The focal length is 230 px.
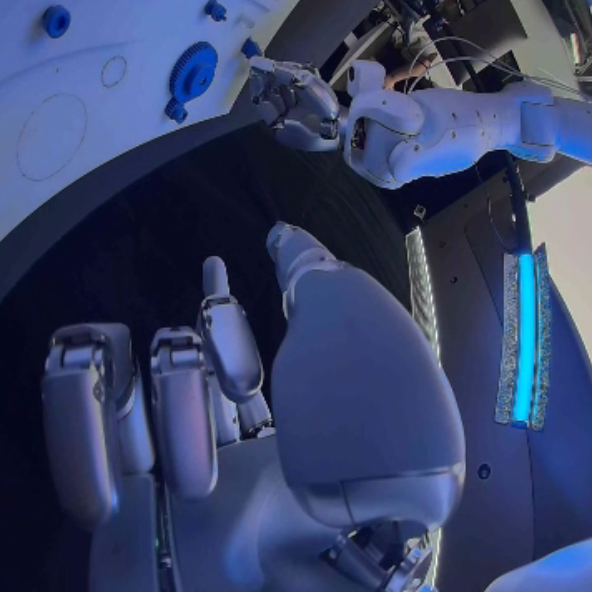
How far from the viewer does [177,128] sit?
258 mm

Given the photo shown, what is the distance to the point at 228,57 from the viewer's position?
22.5 centimetres

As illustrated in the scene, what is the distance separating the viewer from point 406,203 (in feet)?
8.862

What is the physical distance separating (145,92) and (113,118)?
1.51 inches

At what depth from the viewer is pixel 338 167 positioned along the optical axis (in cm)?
167.4

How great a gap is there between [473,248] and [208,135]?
7.513 ft

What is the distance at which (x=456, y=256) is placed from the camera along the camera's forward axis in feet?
6.220

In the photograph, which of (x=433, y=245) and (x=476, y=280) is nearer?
(x=476, y=280)

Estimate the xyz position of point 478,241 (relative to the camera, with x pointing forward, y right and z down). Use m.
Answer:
(1.734, 1.731, -0.420)

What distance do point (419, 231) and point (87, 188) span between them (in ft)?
10.243

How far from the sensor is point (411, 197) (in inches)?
103.59

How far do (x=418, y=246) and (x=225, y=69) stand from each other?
9.022 ft

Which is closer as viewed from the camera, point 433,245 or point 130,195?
point 130,195

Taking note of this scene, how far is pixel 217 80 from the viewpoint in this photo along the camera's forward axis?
0.249m

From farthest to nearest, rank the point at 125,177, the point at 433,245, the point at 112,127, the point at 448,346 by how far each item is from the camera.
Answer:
the point at 433,245 > the point at 448,346 > the point at 125,177 > the point at 112,127

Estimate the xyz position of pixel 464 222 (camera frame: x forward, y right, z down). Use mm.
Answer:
(2010, 1821, -644)

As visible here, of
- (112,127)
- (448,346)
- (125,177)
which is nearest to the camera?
(112,127)

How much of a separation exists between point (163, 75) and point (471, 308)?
2.042m

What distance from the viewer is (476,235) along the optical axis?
5.867 ft

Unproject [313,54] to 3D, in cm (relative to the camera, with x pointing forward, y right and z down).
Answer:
(43.6, 5.3, -47.7)

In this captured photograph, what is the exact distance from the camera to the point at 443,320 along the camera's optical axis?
167.7 cm

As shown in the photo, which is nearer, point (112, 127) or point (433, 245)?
point (112, 127)

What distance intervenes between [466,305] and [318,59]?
1.794 meters
